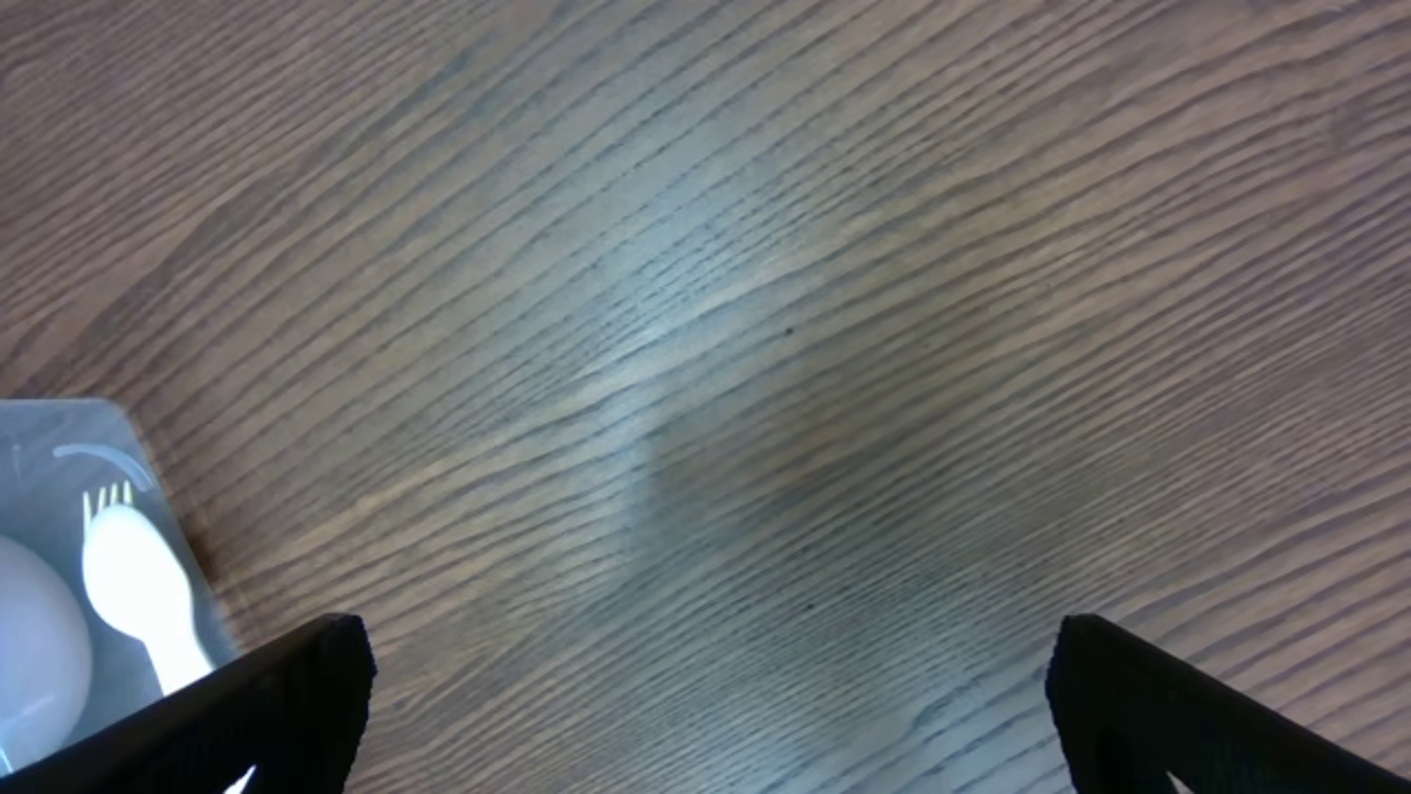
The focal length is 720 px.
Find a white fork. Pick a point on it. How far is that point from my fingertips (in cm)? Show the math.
Where the fingertips would meet: pixel (697, 657), depth: about 9.5 cm
White fork: pixel (137, 583), depth: about 25.6 cm
Forward = object depth - fingertip depth = 25.6 - 9.5 = 16.1 cm
Right of the fingertips: about -20.3 cm
Down from the fingertips: about 3.3 cm
Straight-line distance = sqrt(forward^2 + right^2 + down^2) = sqrt(16.1^2 + (-20.3)^2 + 3.3^2) = 26.1 cm
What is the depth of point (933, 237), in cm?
24.4
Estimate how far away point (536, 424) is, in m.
0.26
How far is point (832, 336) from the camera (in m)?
0.25
